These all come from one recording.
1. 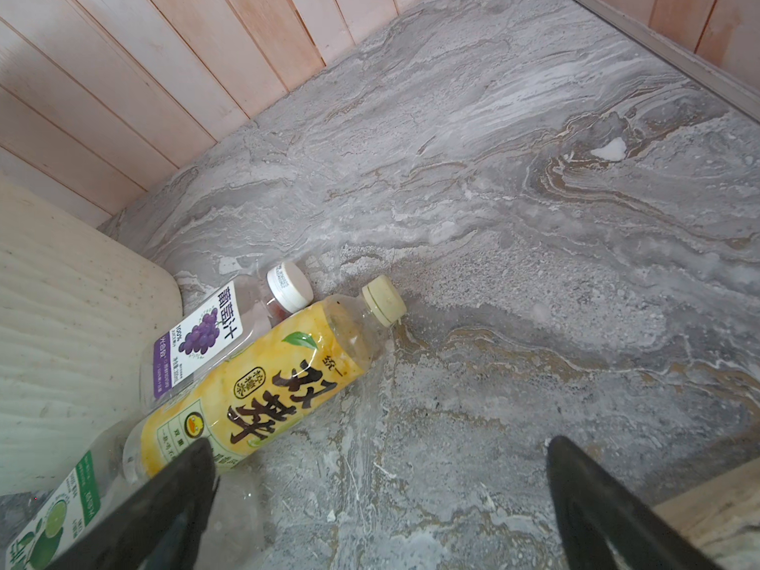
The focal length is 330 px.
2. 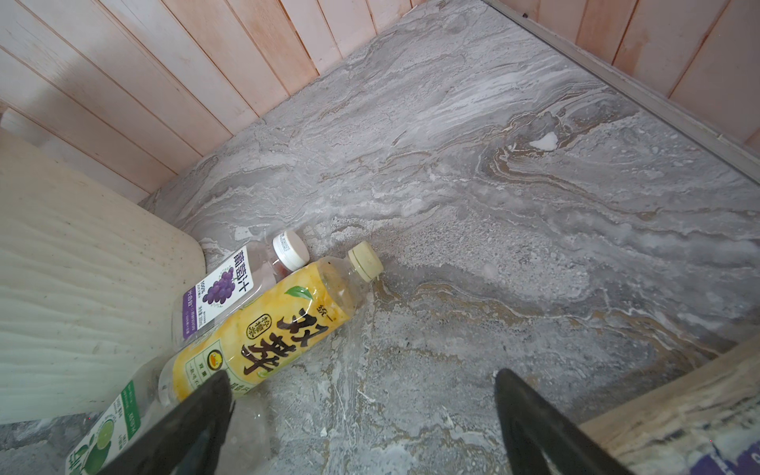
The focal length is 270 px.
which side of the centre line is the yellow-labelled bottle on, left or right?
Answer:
left
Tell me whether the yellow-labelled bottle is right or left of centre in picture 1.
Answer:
left
